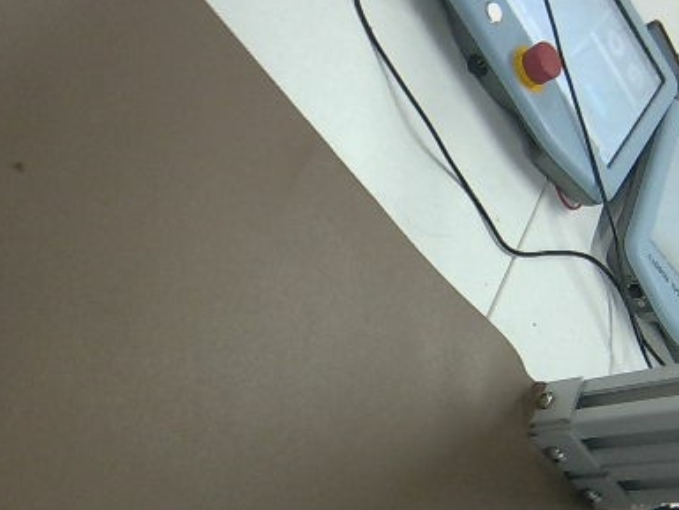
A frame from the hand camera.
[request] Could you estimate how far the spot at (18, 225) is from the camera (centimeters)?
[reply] Its depth is about 26.1 centimeters.
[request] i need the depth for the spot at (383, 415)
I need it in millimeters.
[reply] Its depth is about 346 millimeters.
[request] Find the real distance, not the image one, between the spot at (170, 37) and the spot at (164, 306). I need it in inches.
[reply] ~4.3 inches
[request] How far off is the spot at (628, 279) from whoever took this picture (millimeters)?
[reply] The depth is 697 millimeters.
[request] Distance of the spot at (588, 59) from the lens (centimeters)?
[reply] I'd say 70.9 centimeters.
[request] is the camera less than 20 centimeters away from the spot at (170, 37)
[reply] no
